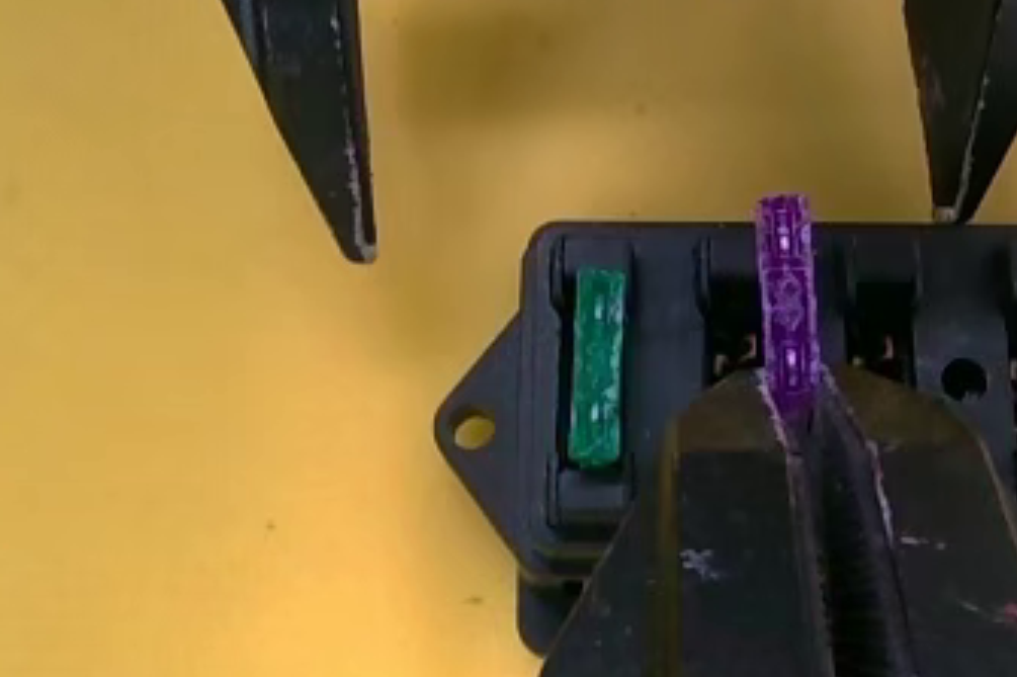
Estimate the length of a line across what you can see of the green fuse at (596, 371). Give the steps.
True size ~ 2.1 cm
Edge pixels: (593, 466), (600, 272)
Apparent size = sqrt((600 - 593)**2 + (466 - 272)**2) = 194 px
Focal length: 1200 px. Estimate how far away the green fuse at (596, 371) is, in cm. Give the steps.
Distance = focal length * true size / apparent size = 1200 * 2.1 / 194 = 13.0 cm
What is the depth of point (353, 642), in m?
0.139
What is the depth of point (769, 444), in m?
0.079
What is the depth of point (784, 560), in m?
0.067
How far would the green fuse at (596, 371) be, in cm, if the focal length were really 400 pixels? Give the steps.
Distance = focal length * true size / apparent size = 400 * 2.1 / 194 = 4.3 cm
